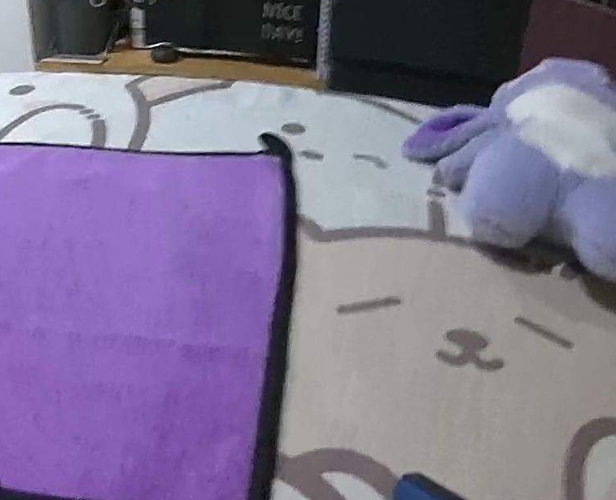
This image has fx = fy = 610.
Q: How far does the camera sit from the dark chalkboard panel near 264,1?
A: 196.2 centimetres
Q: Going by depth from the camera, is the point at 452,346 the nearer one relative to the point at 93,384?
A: no
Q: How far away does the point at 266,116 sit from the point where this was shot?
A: 50.0 centimetres
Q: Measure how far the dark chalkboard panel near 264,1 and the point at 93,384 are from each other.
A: 194.5 centimetres
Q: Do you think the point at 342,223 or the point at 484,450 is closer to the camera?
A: the point at 484,450
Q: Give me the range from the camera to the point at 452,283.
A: 34.3 centimetres
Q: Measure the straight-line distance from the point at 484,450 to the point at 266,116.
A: 33.8 centimetres
